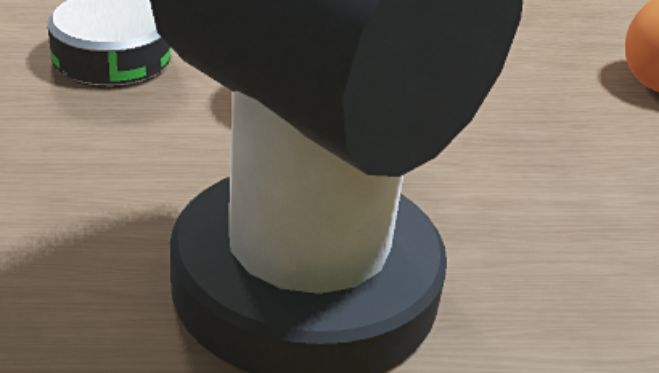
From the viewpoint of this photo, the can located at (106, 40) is 62.3 cm away.
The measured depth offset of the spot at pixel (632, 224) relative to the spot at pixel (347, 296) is 12.6 cm.
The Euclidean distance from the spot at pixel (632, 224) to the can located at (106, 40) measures 35.3 cm.
